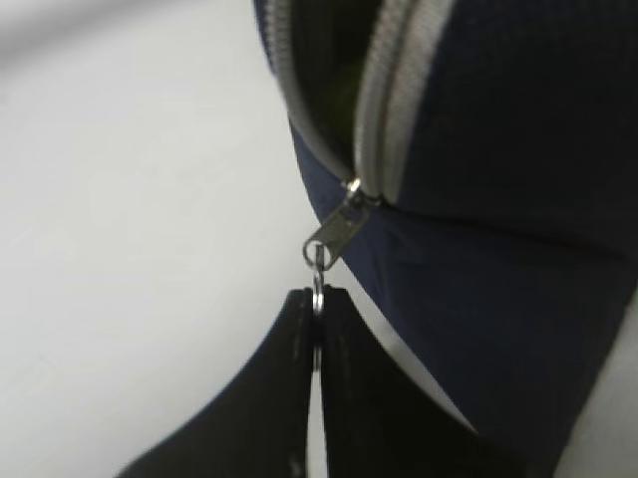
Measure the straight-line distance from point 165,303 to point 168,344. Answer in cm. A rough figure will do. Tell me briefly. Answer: Straight line: 2 cm.
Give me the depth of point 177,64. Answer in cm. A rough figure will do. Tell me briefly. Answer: About 33 cm.
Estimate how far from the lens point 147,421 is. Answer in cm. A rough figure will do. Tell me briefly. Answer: Looks like 18 cm.
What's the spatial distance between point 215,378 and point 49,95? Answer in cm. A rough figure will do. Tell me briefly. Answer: Roughly 24 cm.
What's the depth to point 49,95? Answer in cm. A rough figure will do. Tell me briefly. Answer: 33 cm, roughly.
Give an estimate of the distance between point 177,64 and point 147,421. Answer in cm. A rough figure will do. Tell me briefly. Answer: They're about 24 cm apart.
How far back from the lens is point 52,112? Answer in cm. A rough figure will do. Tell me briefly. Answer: Point 52,112 sits about 31 cm away.
